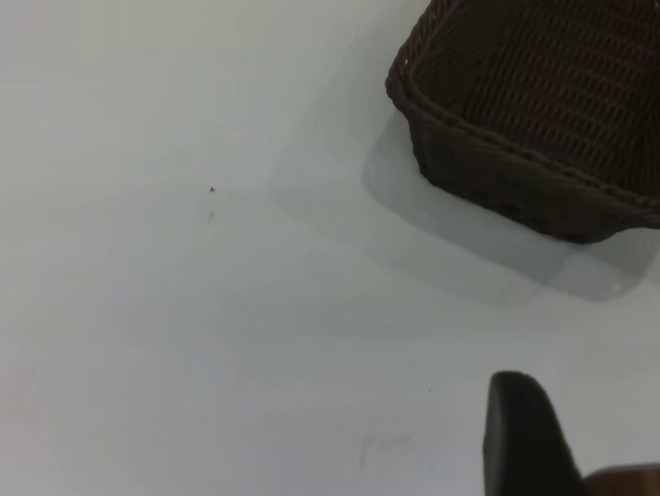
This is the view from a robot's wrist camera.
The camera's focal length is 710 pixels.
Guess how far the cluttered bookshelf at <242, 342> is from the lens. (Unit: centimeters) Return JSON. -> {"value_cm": null}
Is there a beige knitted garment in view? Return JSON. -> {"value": false}
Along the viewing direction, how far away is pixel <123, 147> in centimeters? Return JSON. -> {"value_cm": 51.7}
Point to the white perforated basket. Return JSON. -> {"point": null}
